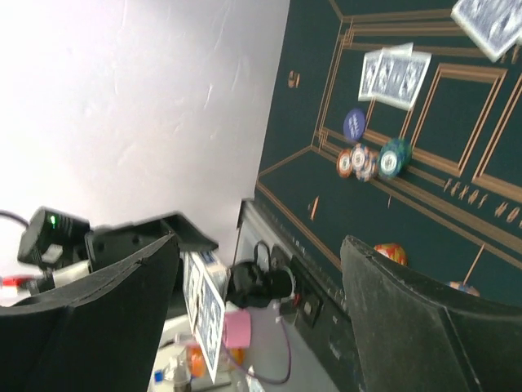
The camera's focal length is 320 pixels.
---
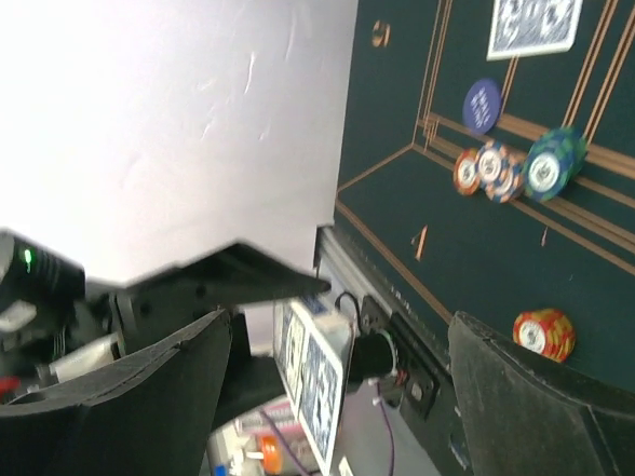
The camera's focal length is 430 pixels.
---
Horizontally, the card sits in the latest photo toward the right.
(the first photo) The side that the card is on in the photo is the right.
